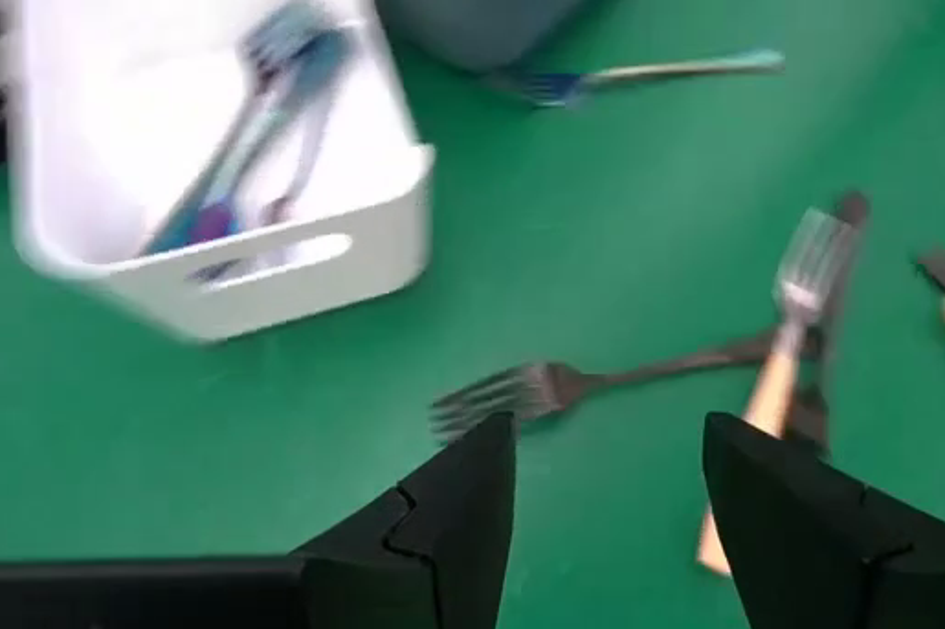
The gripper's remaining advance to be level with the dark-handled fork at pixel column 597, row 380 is 166mm.
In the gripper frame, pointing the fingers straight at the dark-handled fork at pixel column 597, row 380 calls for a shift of 9mm right and 63mm down.
